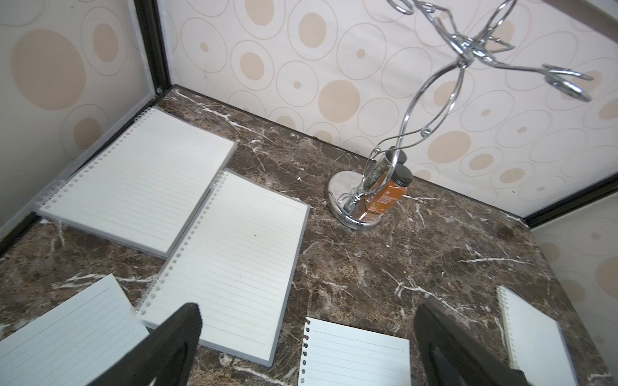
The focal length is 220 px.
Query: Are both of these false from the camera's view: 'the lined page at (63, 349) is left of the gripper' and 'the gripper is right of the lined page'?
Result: no
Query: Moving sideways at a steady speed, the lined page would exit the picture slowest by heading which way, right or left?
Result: right
